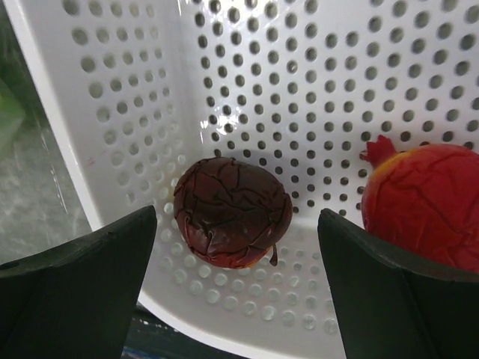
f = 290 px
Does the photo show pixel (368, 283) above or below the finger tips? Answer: Below
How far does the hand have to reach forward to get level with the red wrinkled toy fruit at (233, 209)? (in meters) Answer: 0.005 meters
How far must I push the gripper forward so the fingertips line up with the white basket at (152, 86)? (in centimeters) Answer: 6.7 centimeters
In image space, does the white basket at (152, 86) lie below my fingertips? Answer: No
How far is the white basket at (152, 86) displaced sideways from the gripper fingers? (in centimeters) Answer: Left 4.9 centimeters
